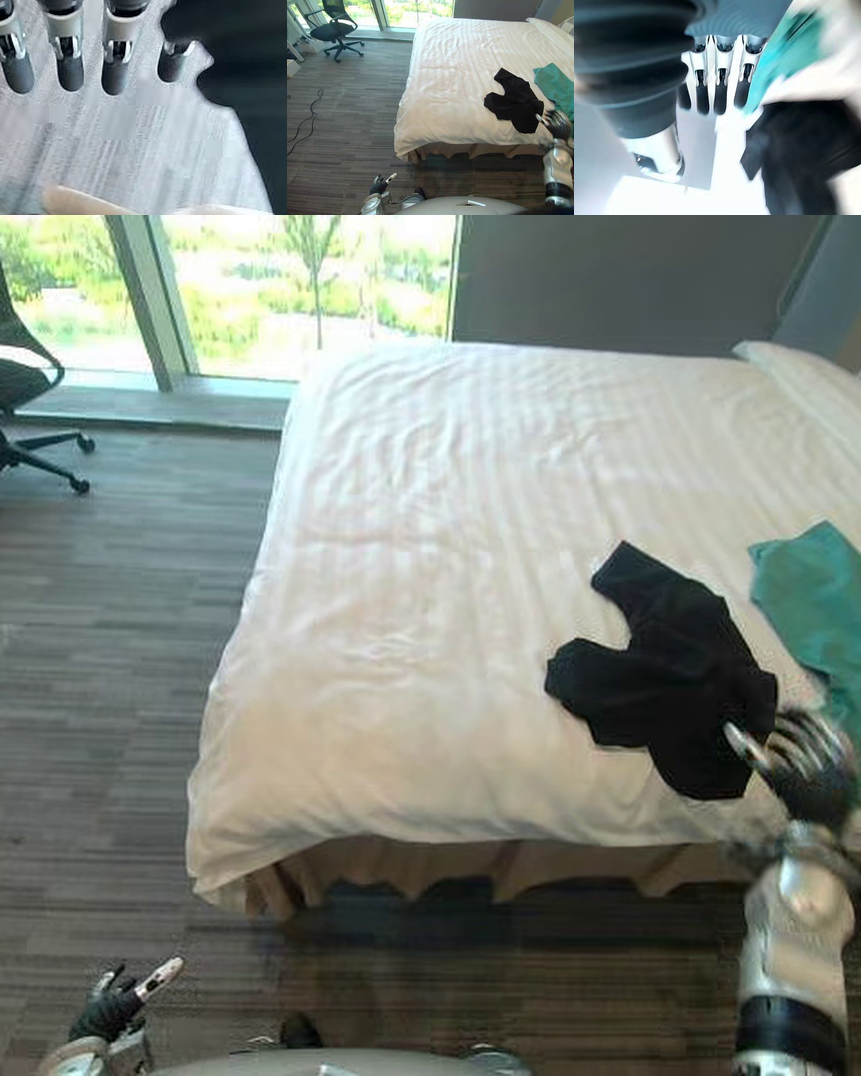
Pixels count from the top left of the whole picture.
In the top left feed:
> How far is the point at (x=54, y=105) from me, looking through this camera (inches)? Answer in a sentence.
The point at (x=54, y=105) has a depth from the camera of 25.7 in.
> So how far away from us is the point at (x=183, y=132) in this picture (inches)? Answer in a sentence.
In this image, the depth of the point at (x=183, y=132) is roughly 36.1 in.
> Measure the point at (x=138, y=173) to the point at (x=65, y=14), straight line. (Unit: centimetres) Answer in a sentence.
The actual distance between the point at (x=138, y=173) and the point at (x=65, y=14) is close to 67.5 cm.
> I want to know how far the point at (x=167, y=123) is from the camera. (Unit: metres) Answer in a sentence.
In this image, the depth of the point at (x=167, y=123) is roughly 0.879 m.
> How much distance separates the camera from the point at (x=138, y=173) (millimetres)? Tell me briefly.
The point at (x=138, y=173) is at a depth of 785 mm.
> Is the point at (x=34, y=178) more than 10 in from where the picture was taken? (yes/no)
yes
